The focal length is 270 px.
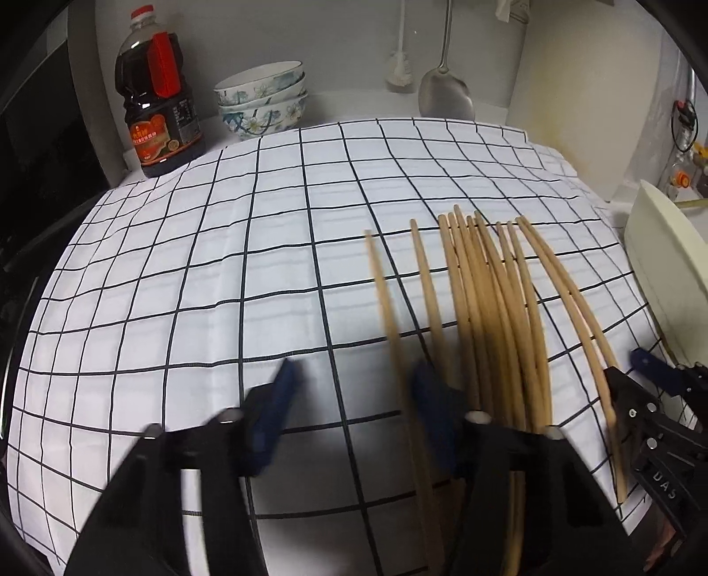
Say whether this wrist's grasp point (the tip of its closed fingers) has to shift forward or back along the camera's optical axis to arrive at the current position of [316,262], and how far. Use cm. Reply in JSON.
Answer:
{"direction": "forward", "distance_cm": 4.2}

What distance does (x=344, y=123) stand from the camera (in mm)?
280

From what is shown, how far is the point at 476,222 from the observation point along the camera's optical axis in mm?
199

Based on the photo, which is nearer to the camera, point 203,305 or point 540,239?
point 203,305

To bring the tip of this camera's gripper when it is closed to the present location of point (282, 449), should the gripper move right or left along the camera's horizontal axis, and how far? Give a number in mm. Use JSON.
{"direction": "left", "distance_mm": 32}

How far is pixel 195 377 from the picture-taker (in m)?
0.122

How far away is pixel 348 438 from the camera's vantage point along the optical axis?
0.358ft

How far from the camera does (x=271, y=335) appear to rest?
5.51 inches

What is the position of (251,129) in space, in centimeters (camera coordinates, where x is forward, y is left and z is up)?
(26.8, 12.4, 20.3)

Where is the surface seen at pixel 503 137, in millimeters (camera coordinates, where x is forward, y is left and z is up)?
(303, -218, 232)

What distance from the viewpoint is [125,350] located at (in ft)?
0.420

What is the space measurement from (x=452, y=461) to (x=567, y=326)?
14.3cm

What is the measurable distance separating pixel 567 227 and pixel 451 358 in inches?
8.21

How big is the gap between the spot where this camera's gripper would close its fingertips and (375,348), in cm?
1.5

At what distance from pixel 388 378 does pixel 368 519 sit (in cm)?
6.9

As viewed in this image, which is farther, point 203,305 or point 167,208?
point 167,208

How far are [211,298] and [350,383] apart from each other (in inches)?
3.96

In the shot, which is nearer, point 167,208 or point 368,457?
point 368,457

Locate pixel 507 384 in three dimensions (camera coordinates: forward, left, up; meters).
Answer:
(0.120, -0.080, -0.046)

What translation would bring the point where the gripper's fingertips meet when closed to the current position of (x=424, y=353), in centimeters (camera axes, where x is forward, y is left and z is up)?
(0.5, -3.7, 0.5)

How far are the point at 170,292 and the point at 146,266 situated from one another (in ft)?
0.160

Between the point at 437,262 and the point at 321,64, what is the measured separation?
1.223 feet

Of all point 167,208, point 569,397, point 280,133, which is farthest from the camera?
point 280,133

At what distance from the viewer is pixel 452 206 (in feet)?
0.699

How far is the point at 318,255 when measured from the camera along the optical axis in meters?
0.176

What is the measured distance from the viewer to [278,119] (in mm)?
267

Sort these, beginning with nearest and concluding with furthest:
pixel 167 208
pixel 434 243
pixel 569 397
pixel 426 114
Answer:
1. pixel 569 397
2. pixel 434 243
3. pixel 167 208
4. pixel 426 114
